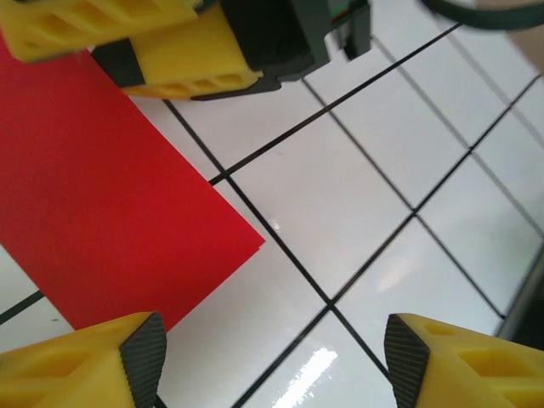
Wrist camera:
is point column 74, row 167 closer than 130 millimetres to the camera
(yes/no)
no
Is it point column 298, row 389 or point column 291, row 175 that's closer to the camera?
point column 298, row 389
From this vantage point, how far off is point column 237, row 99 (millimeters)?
226 millimetres
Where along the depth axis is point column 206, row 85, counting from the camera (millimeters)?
131 millimetres
